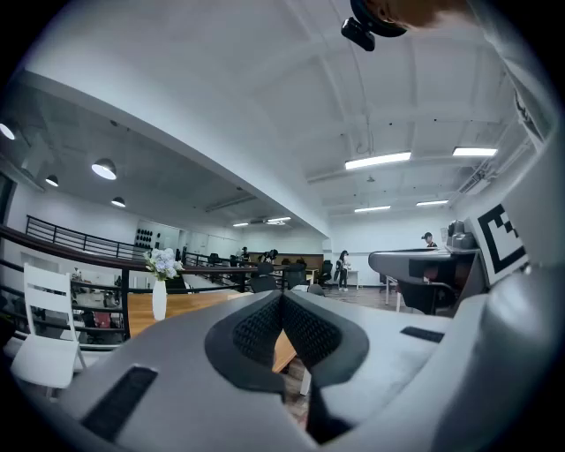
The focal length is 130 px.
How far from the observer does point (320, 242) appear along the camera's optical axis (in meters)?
5.715

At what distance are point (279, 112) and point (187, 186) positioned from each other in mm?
4061

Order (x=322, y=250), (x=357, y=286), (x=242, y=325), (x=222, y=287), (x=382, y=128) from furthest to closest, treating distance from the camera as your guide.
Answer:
(x=322, y=250) > (x=357, y=286) > (x=382, y=128) > (x=222, y=287) > (x=242, y=325)

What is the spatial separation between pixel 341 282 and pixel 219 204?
5.992 meters

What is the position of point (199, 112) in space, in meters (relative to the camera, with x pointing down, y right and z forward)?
(-1.304, -0.934, 1.114)

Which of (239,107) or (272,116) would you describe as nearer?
(239,107)

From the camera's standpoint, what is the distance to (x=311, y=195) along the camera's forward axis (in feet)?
13.243

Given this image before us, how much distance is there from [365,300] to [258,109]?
521.5 cm

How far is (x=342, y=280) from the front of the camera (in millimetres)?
4474

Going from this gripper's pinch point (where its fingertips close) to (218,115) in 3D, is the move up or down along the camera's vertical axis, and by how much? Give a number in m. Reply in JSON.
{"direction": "up", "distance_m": 1.472}

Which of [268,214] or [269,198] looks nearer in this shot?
[269,198]

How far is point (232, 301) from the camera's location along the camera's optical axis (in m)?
0.084

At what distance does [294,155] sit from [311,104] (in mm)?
1330

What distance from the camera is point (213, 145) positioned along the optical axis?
1.315 m

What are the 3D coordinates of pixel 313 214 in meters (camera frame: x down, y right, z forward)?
(-0.365, 1.014, 4.083)

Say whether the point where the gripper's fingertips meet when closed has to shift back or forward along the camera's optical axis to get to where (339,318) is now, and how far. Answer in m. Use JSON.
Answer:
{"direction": "back", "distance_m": 0.050}

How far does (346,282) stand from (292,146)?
15.325 feet

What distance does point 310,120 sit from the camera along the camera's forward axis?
7.126 feet

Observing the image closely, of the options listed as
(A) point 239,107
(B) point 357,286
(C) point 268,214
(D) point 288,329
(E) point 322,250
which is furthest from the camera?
(C) point 268,214

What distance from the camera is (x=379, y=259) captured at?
0.493ft

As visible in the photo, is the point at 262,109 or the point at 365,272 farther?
the point at 365,272

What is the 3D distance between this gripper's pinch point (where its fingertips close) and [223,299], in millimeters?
1154

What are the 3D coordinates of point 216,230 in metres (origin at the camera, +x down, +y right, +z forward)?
(0.239, -3.027, 5.903)

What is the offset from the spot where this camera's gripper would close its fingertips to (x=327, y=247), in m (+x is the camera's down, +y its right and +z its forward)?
(0.897, 1.976, 5.465)

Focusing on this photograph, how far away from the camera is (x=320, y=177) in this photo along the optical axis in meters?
3.639

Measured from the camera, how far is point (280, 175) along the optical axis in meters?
2.572

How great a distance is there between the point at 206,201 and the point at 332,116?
5525mm
